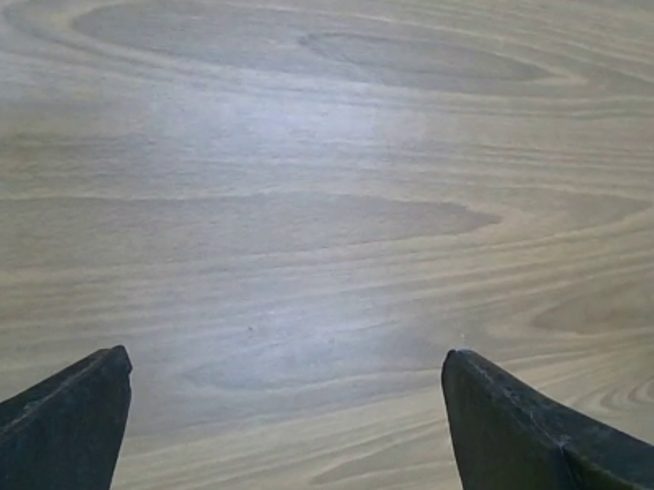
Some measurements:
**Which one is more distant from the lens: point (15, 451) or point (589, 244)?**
point (589, 244)

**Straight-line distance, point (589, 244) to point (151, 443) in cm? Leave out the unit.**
28.7

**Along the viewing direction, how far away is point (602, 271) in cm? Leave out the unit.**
41.1

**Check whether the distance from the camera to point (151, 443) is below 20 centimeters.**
no

